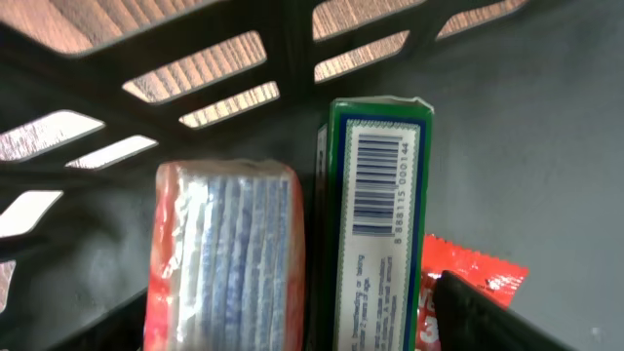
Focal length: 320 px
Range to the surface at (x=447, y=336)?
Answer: 8.5 centimetres
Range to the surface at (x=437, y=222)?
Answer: 11.0 centimetres
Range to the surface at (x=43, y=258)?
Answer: 9.7 centimetres
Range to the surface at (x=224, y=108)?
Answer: 8.6 centimetres
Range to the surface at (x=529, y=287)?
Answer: 11.1 centimetres
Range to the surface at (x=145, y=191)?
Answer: 10.5 centimetres
